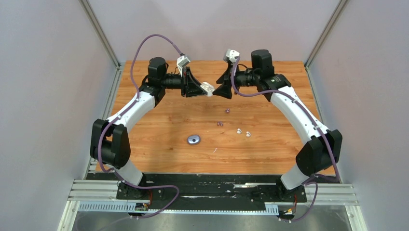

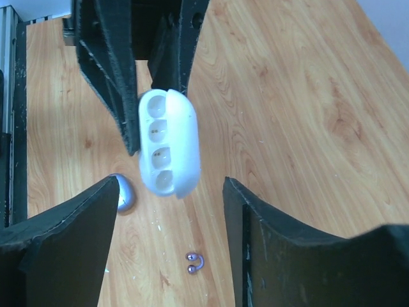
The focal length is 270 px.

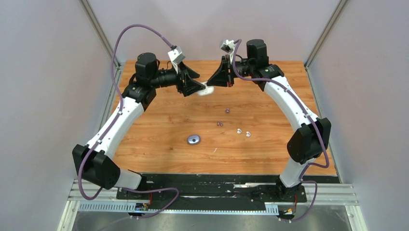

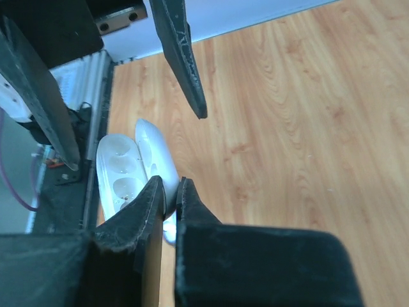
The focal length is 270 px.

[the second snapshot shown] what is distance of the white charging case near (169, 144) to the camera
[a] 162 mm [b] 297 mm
[a]
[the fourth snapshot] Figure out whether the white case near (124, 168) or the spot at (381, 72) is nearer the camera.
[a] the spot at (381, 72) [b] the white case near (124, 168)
[b]
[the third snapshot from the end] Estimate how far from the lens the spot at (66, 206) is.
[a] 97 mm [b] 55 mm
[a]
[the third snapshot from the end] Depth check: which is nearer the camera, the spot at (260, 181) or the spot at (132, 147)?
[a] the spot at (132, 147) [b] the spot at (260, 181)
[a]
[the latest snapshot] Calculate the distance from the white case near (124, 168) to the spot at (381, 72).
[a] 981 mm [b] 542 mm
[b]
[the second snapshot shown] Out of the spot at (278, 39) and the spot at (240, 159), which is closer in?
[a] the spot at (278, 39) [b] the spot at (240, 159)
[b]
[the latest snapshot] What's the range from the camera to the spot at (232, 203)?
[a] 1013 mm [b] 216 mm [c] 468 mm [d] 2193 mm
[c]
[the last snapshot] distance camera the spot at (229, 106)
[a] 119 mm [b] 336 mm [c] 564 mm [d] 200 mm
[c]
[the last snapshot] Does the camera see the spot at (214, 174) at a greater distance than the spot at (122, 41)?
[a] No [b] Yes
[a]
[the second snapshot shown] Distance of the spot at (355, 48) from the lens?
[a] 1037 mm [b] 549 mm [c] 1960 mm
[b]
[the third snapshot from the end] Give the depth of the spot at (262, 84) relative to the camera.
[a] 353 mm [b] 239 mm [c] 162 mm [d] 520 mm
[d]
